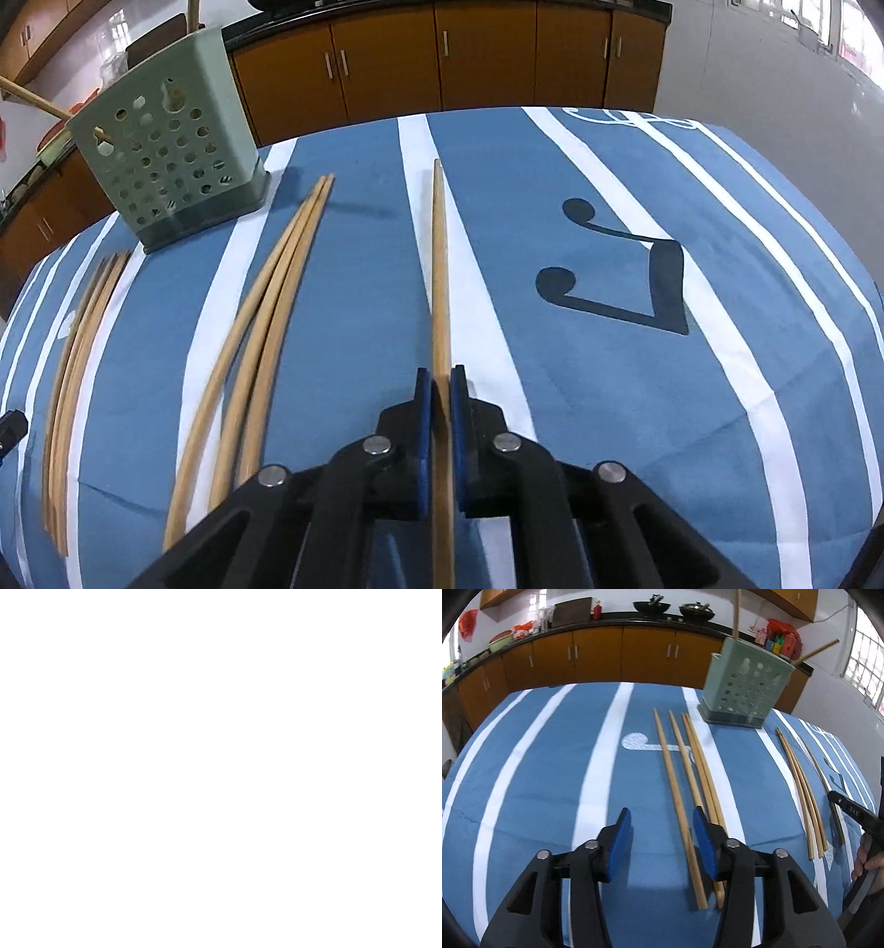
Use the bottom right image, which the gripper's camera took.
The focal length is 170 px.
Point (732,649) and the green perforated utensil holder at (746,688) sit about 2.8 in from each other.
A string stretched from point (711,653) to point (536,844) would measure 58.7 in.
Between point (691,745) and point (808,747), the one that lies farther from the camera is point (808,747).
